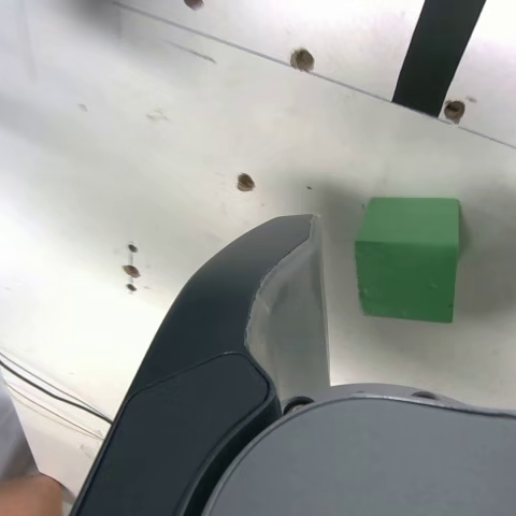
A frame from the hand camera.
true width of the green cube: 40 mm
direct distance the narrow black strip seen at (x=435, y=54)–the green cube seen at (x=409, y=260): 78 mm
